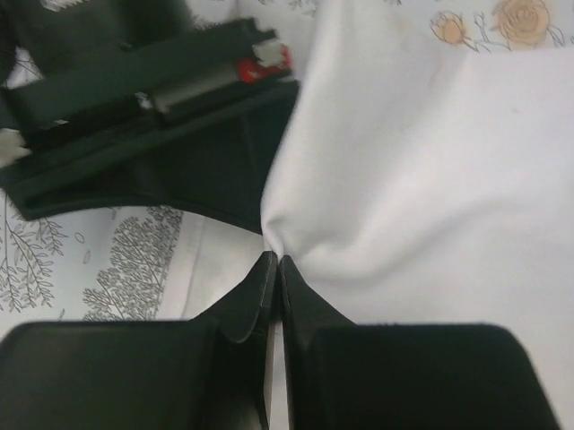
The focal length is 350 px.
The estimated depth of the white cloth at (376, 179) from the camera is 19.6 cm.
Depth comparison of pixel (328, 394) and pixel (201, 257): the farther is pixel (201, 257).
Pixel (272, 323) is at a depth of 8.0 cm.
